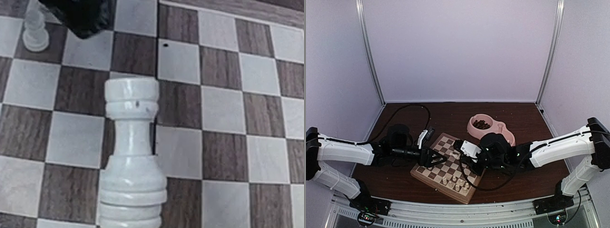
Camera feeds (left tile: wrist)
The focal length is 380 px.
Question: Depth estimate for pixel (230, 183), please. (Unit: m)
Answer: 0.216 meters

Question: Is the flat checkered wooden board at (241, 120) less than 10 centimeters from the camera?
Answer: No

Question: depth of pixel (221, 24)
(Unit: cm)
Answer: 26.3 centimeters

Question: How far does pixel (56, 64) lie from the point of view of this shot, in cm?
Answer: 22.1 centimeters

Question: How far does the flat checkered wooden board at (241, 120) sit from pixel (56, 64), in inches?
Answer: 4.7 inches

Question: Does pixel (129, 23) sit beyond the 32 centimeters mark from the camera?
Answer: No

